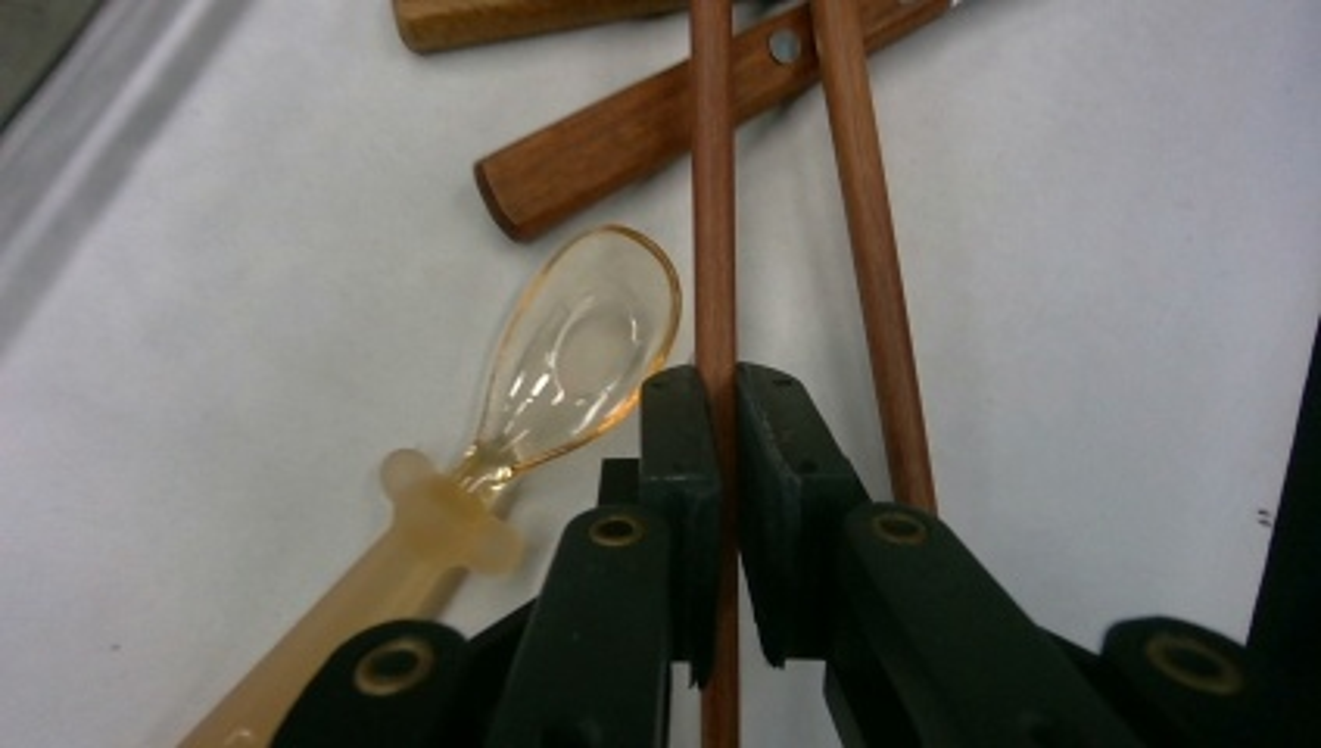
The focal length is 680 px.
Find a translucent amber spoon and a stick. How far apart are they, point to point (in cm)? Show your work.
Translucent amber spoon: pixel (590, 335), depth ≈ 12.5 cm
Stick: pixel (845, 85), depth ≈ 10.5 cm
Offset across the image ≈ 5.6 cm
Depth offset = 12.5 − 10.5 = 2.0 cm
Distance = √(offset across the image² + depth offset²) = √(5.6² + 2.0²) = 5.9 cm
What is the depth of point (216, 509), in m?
0.12
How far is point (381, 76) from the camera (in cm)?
13.6
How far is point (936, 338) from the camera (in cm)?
12.7
